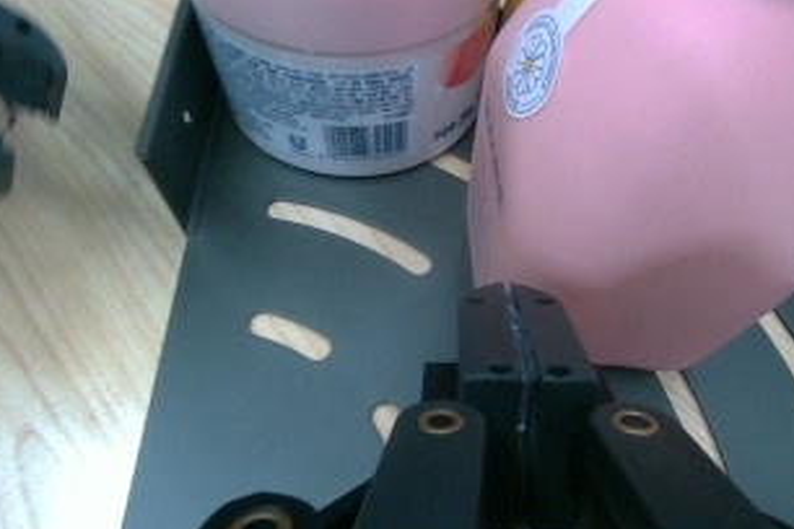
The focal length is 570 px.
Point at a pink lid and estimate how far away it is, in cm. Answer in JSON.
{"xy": [310, 24], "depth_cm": 13.4}
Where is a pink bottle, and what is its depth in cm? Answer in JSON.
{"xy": [681, 110], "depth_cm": 7.8}
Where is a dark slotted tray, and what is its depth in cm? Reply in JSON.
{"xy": [260, 426], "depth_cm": 15.0}
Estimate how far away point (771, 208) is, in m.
0.10
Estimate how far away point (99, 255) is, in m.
0.17
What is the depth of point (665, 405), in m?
0.16
